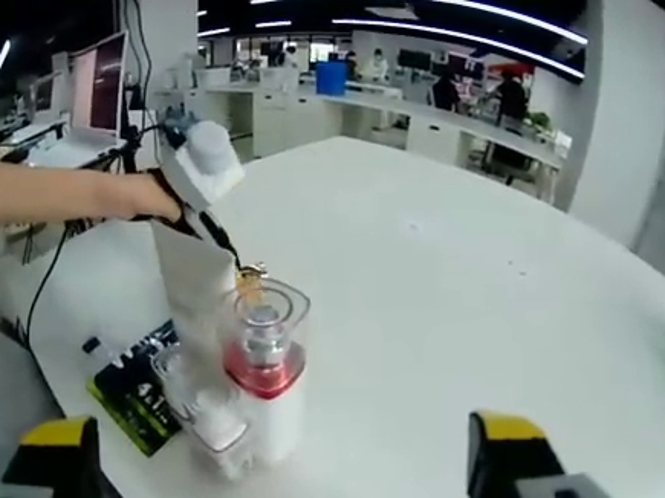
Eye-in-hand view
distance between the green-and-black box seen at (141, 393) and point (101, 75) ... 25.7 in
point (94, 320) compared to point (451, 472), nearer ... point (451, 472)
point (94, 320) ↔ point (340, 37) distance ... 236.3 in
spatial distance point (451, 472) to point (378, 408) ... 3.8 in
